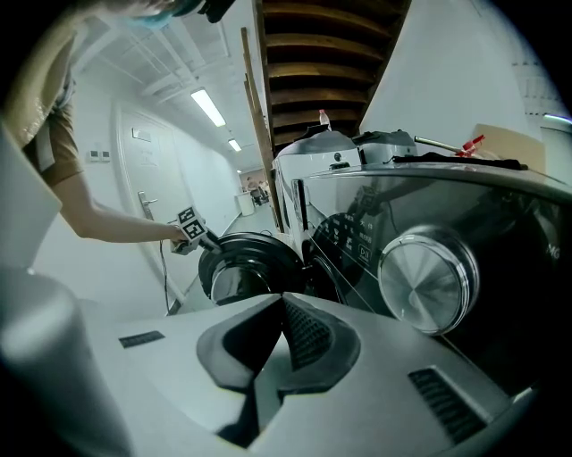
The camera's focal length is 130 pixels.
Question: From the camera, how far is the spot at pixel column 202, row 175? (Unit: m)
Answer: 2.36 m

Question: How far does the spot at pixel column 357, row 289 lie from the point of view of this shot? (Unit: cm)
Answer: 15 cm

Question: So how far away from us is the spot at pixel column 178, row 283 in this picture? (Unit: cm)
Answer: 118 cm

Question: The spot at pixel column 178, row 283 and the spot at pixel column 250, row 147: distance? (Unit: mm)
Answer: 4044 mm

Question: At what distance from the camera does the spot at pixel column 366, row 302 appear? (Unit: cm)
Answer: 13 cm

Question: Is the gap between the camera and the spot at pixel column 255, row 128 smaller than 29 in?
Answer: no

